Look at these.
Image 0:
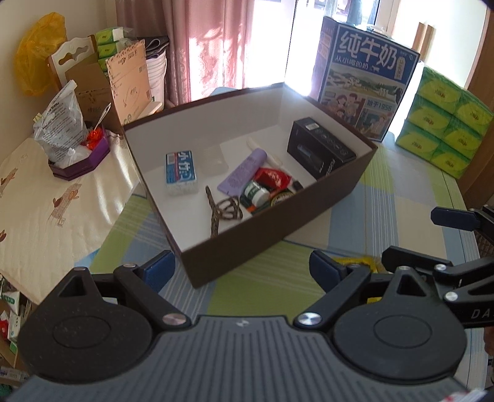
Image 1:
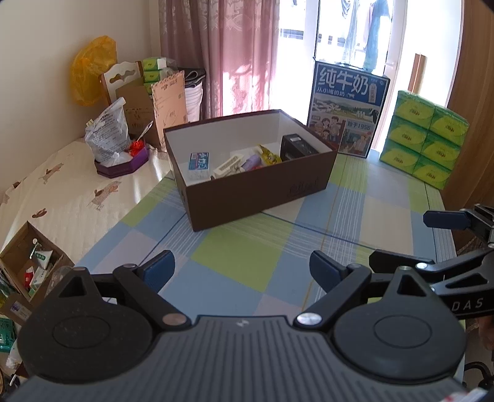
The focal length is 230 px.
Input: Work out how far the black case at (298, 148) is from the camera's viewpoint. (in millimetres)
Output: around 549 millimeters
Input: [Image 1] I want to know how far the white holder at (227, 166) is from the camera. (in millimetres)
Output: around 570 millimeters
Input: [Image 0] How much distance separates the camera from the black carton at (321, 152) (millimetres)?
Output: around 388 millimeters
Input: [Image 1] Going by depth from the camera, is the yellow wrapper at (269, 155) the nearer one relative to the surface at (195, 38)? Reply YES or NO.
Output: YES
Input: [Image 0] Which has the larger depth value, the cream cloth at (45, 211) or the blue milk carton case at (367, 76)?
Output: the cream cloth
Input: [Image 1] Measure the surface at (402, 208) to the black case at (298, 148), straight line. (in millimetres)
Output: around 332 millimeters
